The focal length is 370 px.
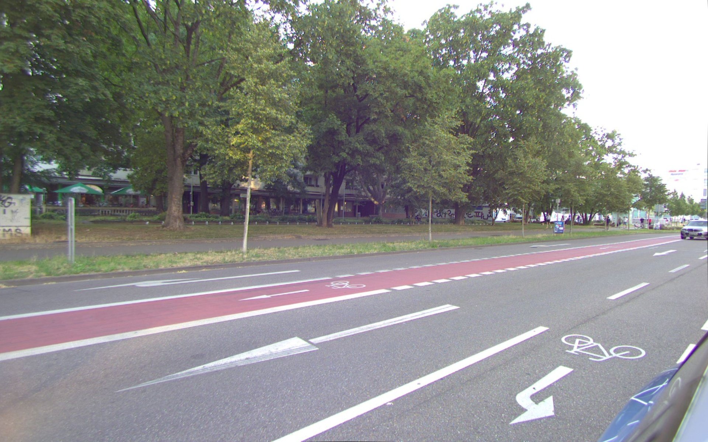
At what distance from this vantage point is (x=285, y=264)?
1127 cm

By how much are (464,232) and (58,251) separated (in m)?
24.4

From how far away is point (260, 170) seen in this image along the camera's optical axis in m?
11.7

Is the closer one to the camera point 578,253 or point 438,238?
point 578,253

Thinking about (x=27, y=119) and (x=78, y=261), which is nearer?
(x=78, y=261)

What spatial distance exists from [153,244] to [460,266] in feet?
37.0

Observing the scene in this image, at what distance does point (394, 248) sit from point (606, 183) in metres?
34.5

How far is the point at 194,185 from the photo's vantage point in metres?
49.9

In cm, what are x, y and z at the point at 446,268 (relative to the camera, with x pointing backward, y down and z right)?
(-1050, 142, 277)

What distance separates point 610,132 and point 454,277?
57.2 meters

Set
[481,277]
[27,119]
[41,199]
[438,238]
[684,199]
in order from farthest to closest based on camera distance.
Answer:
1. [684,199]
2. [41,199]
3. [438,238]
4. [27,119]
5. [481,277]

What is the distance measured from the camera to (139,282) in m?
7.95

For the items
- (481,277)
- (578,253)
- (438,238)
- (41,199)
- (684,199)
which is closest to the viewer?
(481,277)

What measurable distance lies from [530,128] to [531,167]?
9.14 feet

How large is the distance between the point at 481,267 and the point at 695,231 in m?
30.5

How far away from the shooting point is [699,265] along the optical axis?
1190 centimetres

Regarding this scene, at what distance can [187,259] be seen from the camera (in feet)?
35.4

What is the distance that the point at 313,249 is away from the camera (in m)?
14.8

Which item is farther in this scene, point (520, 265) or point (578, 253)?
point (578, 253)

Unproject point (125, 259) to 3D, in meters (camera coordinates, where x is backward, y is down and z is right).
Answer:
(-10.34, 1.17, -6.31)

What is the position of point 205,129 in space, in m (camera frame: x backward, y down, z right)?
(-11.48, -2.65, -4.51)

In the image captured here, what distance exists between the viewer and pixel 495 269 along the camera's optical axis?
34.0ft

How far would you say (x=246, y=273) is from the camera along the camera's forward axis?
9.33 m
